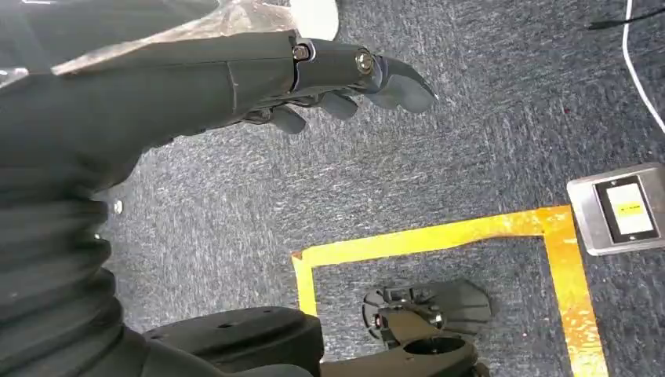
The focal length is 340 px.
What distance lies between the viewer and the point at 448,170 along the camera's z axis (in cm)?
60.3

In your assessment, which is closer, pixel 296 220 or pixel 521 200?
pixel 521 200

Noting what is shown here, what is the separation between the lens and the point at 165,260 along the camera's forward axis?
0.959 meters

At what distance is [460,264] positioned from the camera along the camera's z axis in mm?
578

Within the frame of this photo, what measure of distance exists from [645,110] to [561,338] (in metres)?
0.357

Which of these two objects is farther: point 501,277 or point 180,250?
point 180,250

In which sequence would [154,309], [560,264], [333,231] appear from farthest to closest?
[154,309] > [333,231] > [560,264]

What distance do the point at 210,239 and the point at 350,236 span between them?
1.359 ft

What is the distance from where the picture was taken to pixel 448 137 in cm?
60.7

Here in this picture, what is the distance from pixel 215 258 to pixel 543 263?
730 millimetres

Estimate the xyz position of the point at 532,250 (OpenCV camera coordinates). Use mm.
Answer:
(307, 96, 530)

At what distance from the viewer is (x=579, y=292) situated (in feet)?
1.629

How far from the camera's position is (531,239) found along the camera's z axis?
0.533 meters

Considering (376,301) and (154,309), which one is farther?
(154,309)

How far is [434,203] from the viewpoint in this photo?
0.608 metres

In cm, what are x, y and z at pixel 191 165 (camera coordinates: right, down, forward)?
(-41.1, -7.0, 93.8)

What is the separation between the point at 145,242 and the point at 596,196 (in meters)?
1.106

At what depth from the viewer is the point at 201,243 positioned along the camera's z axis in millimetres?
899

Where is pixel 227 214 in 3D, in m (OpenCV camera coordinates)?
(-0.283, 0.062, 0.856)

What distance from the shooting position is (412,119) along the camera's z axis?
0.641 meters

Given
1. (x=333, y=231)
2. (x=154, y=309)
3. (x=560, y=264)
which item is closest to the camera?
(x=560, y=264)

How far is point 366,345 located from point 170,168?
2.418ft

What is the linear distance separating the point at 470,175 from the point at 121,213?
1.062 metres
